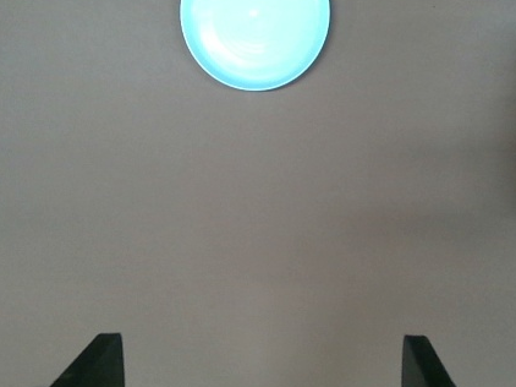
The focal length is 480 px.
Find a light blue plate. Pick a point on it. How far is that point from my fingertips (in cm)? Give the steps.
Where the fingertips would meet: at (262, 362), depth ≈ 16.4 cm
Light blue plate: at (254, 5), depth ≈ 59.0 cm
Forward = object depth - fingertip depth = 59.0 - 16.4 = 42.6 cm
Right of the fingertips ≈ -3.6 cm
Down from the fingertips ≈ -28.3 cm
Distance = sqrt(forward^2 + right^2 + down^2) = sqrt(42.6^2 + (-3.6)^2 + (-28.3)^2) = 51.3 cm
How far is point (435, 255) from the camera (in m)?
0.648
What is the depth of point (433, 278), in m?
0.656
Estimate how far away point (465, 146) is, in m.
0.617
